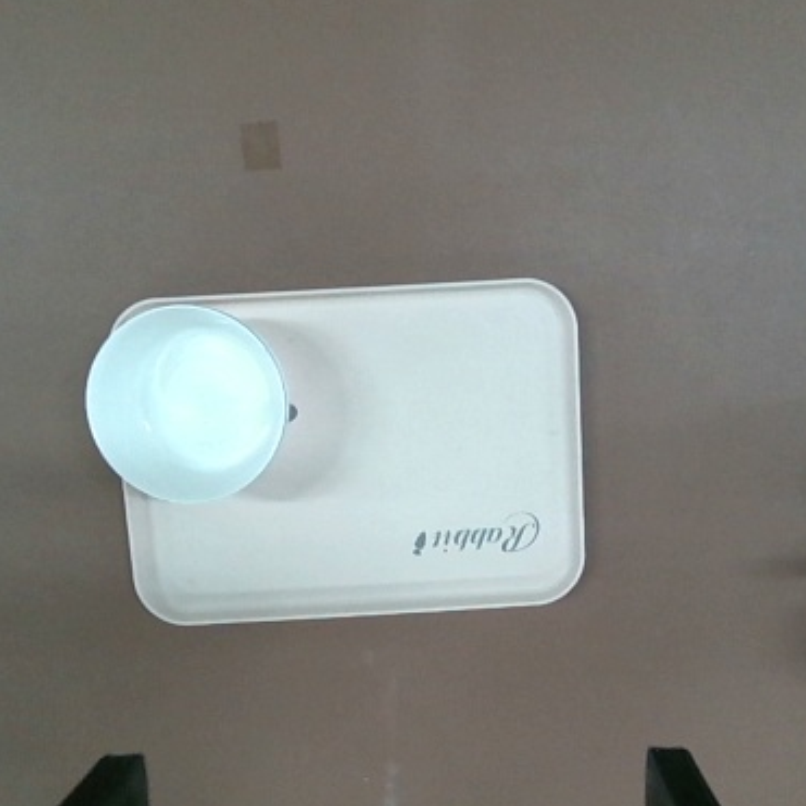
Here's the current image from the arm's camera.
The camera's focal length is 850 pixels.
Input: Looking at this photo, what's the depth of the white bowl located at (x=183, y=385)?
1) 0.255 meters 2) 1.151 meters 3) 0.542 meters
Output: 3
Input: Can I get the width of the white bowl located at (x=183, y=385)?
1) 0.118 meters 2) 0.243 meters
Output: 1
